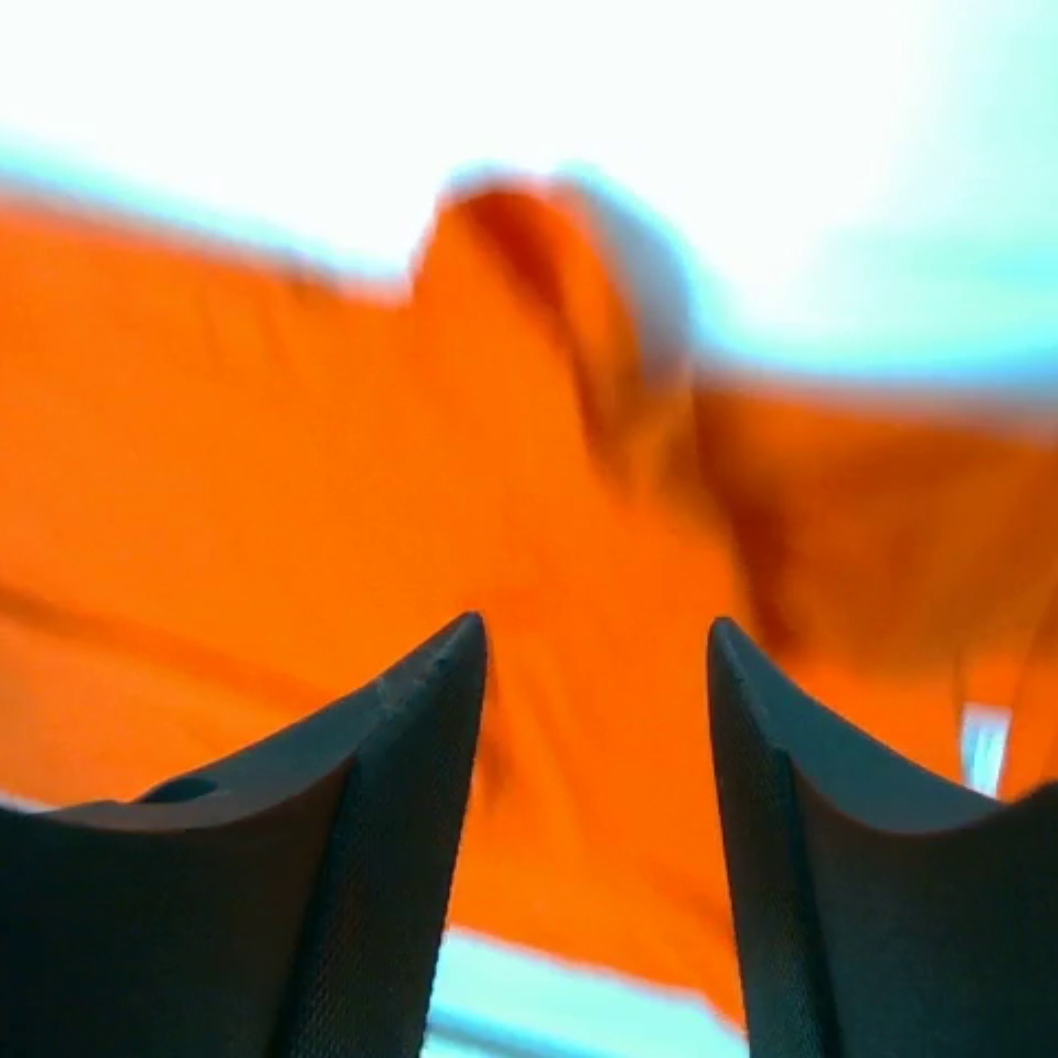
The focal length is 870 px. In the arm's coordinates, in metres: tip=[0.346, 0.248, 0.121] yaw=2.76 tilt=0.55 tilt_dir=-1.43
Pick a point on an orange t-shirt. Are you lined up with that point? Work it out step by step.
Orange t-shirt: at (567, 554)
Going straight down, the gripper lands at: (721, 452)
Gap right in the picture ≈ -0.046 m
Gap up in the picture ≈ -0.037 m
Picture right, in the arm's axes = (cos(yaw), sin(yaw)) = (cos(2.76), sin(2.76)) = (-0.928, 0.372)
Picture up, in the arm's axes = (-sin(yaw), cos(yaw)) = (-0.372, -0.928)
Move = gap right × picture right + gap up × picture up = -0.046 × (-0.928, 0.372) + (-0.037) × (-0.372, -0.928) = (0.056, 0.017) m
Goal = tip + move = (0.346, 0.248) + (0.056, 0.017) = (0.402, 0.265) m
Distance to move = √(0.056² + 0.017²) = 0.059 m
Lined up (within 0.02 m)? 0.059 ≥ 0.02, so no
